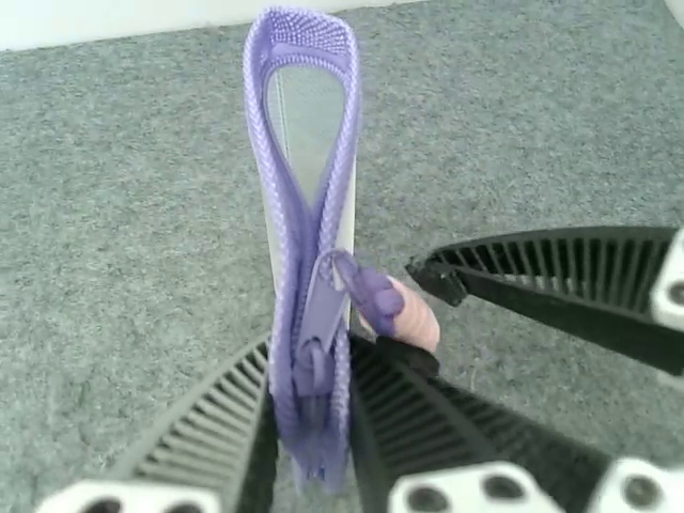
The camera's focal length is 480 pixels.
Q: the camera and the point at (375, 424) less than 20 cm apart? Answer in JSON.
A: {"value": true}
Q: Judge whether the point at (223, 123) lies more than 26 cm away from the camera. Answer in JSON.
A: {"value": true}
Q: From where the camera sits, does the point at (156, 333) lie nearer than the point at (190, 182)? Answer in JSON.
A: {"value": true}
